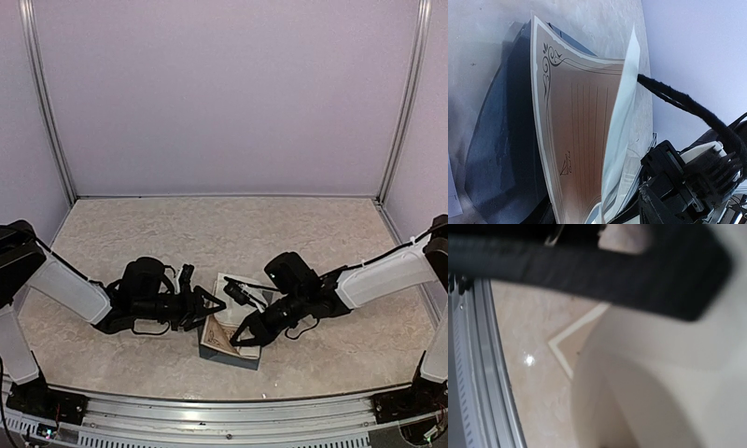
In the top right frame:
gripper line-up move for the envelope @ 499,140 - left 6.3 centimeters, up 3.1 centimeters
the envelope @ 499,140 depth along approach from the fingertips - 1.1 centimeters
